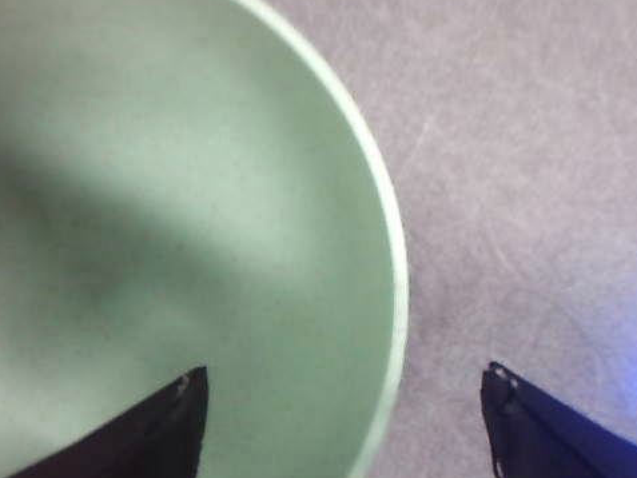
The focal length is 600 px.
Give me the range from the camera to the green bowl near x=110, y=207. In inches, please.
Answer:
About 8.3 in.
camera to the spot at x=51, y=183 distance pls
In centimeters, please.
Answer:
About 20.5 cm.
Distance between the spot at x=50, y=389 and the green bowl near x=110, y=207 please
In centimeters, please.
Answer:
About 6.6 cm.
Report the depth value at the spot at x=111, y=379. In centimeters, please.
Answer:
About 21.9 cm.
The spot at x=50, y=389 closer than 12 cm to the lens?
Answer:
No.
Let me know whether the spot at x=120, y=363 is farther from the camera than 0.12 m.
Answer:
Yes.
